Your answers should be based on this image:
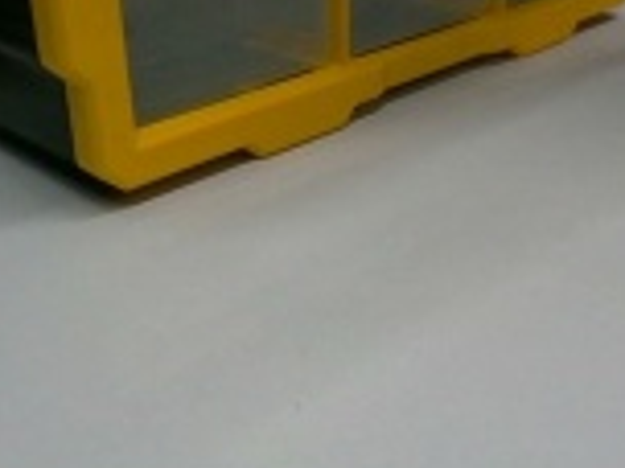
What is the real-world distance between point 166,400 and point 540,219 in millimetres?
159

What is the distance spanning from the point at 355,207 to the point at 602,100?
0.167 metres

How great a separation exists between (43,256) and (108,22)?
84 mm

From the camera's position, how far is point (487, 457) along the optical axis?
218mm

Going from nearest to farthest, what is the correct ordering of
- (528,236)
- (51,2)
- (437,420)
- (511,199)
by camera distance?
(437,420) < (51,2) < (528,236) < (511,199)

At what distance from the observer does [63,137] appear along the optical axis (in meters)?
0.332

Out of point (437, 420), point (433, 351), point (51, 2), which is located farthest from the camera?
point (51, 2)

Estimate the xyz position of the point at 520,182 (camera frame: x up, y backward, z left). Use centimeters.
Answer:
(2.0, -35.5, -8.2)

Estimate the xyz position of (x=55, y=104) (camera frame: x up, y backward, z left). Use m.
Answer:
(0.048, -0.327, 0.094)

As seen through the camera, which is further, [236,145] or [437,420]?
[236,145]

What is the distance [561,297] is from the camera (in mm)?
280

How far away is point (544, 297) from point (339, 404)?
0.272ft

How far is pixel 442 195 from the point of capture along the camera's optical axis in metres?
0.346

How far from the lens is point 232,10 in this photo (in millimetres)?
355

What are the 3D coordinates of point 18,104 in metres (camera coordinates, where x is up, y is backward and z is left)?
(0.051, -0.349, 0.116)

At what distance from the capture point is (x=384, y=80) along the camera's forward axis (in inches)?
16.54

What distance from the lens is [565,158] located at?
376mm

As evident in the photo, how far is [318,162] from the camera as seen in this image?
1.229ft

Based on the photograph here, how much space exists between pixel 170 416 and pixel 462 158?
0.636 feet

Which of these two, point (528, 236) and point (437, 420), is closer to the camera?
point (437, 420)

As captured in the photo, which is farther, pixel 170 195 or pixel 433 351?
pixel 170 195

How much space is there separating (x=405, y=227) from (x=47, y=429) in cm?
14.7

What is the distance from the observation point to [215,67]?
1.182 ft
